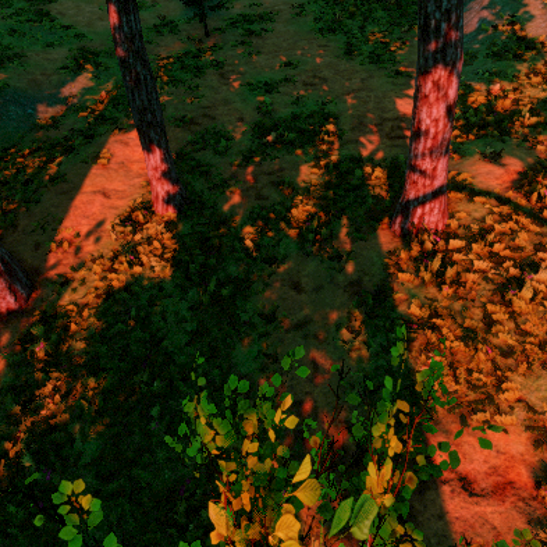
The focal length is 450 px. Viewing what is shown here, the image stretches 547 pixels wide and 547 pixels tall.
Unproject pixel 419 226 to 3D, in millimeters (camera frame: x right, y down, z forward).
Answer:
(3013, -1017, 9024)

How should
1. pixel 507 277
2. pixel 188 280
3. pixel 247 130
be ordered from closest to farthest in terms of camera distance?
1. pixel 507 277
2. pixel 188 280
3. pixel 247 130

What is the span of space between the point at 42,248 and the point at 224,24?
13.5 metres

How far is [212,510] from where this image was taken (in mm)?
1976

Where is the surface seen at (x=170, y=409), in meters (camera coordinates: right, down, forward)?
(-1.66, 2.14, 7.68)

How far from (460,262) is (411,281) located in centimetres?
104

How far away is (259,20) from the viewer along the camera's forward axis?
1807 centimetres

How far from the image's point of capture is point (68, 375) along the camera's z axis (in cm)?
812

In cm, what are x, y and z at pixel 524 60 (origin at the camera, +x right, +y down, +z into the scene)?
(751, -639, 1236)

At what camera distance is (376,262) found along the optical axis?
9.11 m

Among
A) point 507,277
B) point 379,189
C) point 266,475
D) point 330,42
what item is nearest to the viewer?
point 266,475

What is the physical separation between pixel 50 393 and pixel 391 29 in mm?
16229

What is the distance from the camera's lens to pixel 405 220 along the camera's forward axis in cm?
912

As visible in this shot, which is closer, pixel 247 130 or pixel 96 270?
pixel 96 270

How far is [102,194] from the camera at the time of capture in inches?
446

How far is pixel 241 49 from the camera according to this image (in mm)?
16455

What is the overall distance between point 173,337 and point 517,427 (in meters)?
5.78

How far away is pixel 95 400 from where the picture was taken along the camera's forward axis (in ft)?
25.9

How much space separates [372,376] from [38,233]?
806 centimetres

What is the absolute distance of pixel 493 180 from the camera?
9.67 metres

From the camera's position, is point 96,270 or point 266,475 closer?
point 266,475

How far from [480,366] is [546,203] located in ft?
13.0

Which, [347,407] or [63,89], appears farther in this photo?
[63,89]
